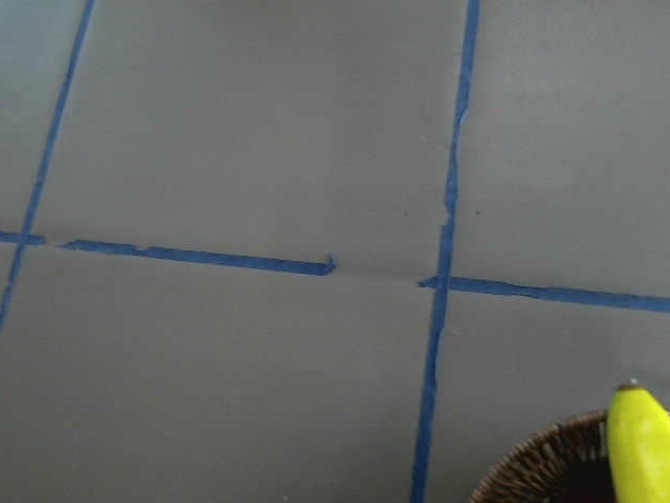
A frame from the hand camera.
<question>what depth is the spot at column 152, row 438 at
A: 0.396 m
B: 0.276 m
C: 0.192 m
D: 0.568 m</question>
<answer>A: 0.396 m</answer>
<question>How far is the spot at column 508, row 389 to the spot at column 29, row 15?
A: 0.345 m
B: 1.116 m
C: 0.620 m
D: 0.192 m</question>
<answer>C: 0.620 m</answer>
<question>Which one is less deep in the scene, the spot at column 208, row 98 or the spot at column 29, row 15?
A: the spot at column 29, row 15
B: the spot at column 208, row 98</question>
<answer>B: the spot at column 208, row 98</answer>
